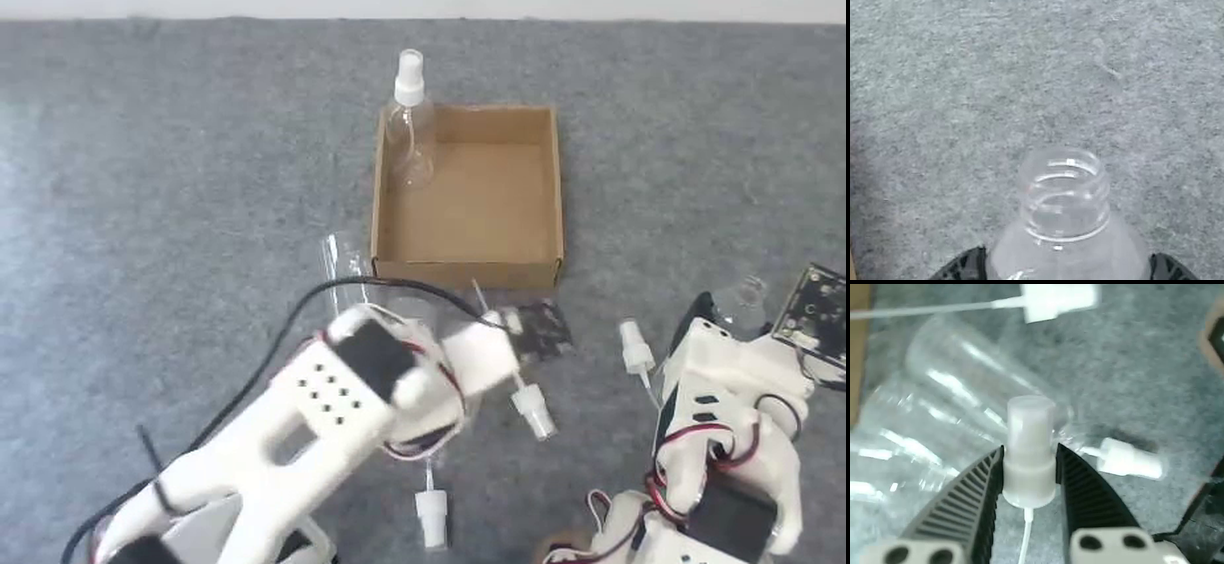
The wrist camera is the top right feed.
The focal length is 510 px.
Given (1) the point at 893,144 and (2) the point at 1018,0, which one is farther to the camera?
(2) the point at 1018,0

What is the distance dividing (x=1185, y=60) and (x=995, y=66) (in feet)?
0.494

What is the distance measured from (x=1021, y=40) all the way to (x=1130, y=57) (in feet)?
0.305

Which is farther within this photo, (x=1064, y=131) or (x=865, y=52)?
(x=865, y=52)

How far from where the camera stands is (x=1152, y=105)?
1.224ft

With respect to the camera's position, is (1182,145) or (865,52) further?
(865,52)

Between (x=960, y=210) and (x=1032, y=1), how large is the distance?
22.5 cm

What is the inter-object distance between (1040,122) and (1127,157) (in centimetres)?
7.0

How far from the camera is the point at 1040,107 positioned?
0.383m

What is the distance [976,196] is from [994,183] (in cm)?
1.5

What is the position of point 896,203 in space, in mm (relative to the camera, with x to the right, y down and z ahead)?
(-90, 42, 337)

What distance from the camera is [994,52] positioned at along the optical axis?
0.429m

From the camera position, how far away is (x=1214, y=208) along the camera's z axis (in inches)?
12.16

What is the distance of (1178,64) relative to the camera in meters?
0.400

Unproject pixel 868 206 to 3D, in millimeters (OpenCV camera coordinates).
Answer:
(-108, 44, 338)

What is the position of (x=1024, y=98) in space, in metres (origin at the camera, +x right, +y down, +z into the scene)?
(-0.009, -0.031, 0.390)

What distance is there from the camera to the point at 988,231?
0.316 m

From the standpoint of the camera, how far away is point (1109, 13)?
0.451 metres

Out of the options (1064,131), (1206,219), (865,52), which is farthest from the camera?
(865,52)

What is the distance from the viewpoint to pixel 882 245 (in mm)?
318

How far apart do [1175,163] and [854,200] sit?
0.213 meters

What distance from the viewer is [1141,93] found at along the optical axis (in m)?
0.383

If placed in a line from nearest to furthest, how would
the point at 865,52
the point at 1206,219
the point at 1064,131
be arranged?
the point at 1206,219
the point at 1064,131
the point at 865,52
